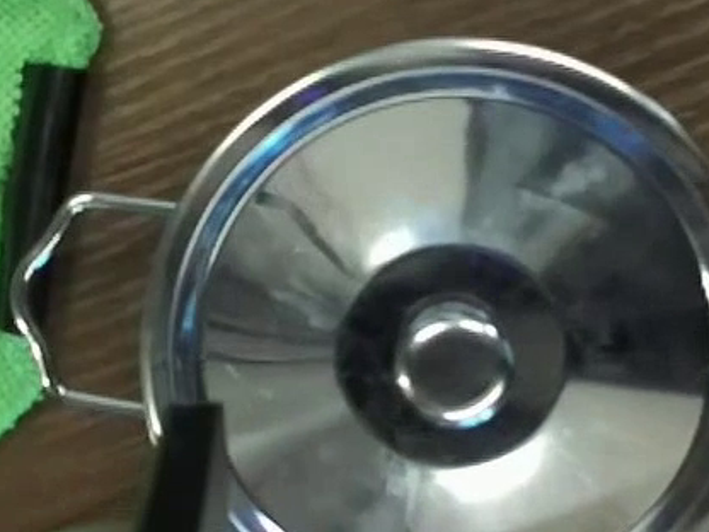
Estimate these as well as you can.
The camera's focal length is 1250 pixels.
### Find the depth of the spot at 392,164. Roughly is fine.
The spot at 392,164 is at a depth of 21 centimetres.

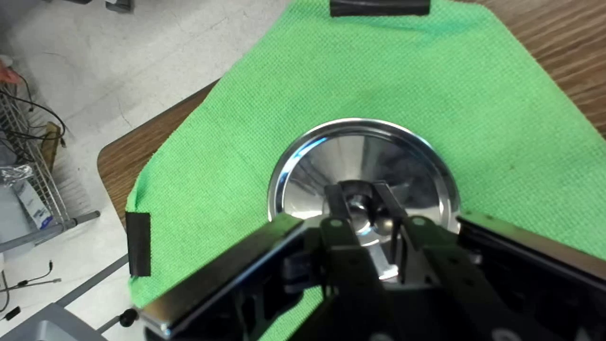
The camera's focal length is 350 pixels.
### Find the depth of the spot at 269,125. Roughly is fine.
The spot at 269,125 is at a depth of 21 centimetres.

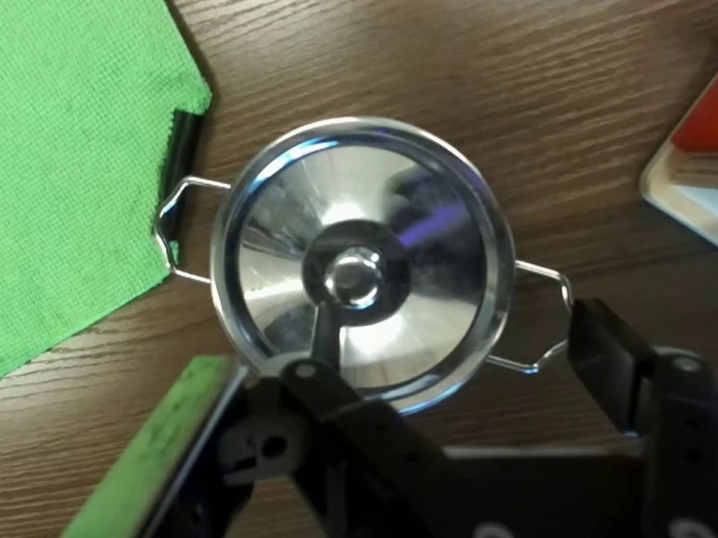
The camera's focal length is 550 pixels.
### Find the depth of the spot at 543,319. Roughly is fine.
The spot at 543,319 is at a depth of 21 centimetres.

